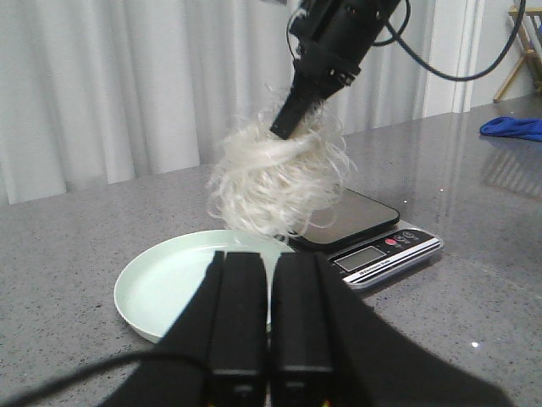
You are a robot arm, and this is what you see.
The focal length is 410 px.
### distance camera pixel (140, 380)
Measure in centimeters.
From where the picture was taken, pixel (140, 380) is about 6.6 cm away.

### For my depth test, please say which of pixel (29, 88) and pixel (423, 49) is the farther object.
Between pixel (29, 88) and pixel (423, 49), the object deeper in the scene is pixel (423, 49).

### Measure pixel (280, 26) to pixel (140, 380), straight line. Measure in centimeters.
Pixel (140, 380) lies at a distance from pixel (280, 26) of about 83.7 cm.

